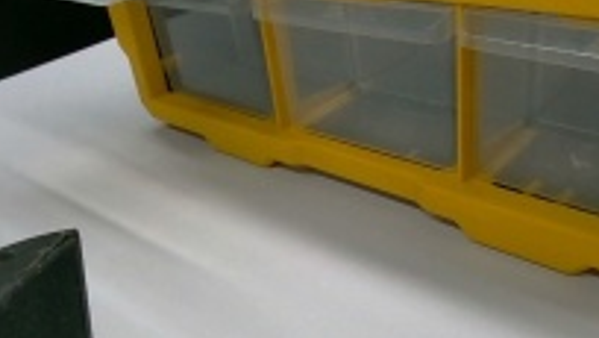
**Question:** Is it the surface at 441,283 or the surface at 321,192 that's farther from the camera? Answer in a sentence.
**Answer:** Checking the surface at 441,283 against the surface at 321,192, the farther from the camera turns out to be the surface at 321,192.

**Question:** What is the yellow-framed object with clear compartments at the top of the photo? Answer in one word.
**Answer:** Organizer

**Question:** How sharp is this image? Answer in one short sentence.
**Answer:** The image is soft and a bit blurry, with little fine detail.

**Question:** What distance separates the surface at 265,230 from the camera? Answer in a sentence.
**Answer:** The photo places the surface at 265,230 at a depth of 0.328 m.

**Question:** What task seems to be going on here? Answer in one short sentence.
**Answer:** The task isn't clear, since nothing is visibly being held or moved.

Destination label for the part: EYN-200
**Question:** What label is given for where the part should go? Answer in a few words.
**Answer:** EYN-200

